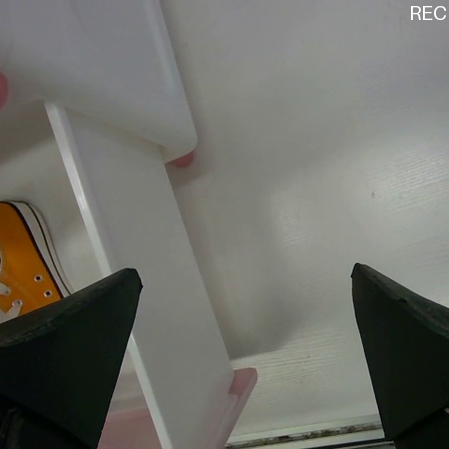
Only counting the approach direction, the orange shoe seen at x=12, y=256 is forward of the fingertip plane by 14.7 cm.
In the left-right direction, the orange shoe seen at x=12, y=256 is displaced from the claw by 25.6 cm to the left.
